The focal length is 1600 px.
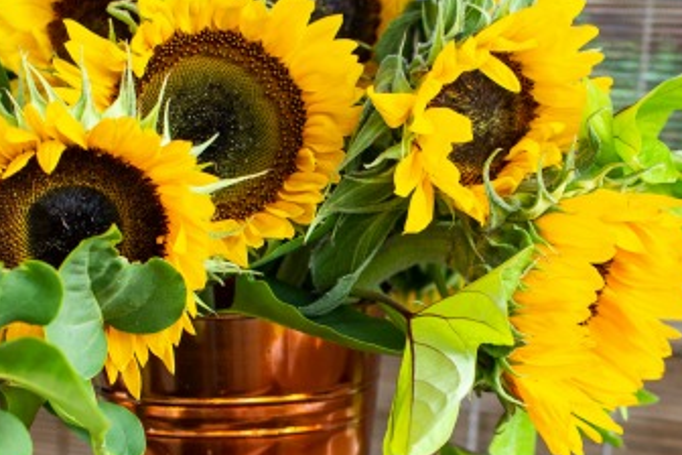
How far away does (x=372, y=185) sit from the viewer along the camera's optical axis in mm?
694

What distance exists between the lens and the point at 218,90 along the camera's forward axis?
0.67m

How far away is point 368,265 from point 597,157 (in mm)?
112

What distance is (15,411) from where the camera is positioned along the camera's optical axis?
0.64m

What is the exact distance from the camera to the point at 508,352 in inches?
26.6

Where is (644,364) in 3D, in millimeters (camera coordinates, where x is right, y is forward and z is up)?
(132, 688, -59)

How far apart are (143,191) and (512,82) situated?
0.16 m

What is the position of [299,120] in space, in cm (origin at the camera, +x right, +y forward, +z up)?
(-2, 68, 4)

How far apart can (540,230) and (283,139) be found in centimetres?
12

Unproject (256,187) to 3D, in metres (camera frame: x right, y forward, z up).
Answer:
(-0.04, 0.68, 0.02)

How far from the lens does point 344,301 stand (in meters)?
0.72

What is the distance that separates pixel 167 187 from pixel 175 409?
0.15 m

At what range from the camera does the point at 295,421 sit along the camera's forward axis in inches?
28.9

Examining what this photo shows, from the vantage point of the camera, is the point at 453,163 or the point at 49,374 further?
the point at 453,163

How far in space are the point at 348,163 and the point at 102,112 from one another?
108 mm

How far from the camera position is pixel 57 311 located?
1.89ft

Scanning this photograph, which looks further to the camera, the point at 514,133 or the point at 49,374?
the point at 514,133

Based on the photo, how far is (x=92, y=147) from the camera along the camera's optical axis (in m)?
0.62

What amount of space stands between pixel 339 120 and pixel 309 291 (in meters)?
0.09

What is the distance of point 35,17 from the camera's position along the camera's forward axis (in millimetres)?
720

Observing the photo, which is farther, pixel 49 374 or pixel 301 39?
pixel 301 39
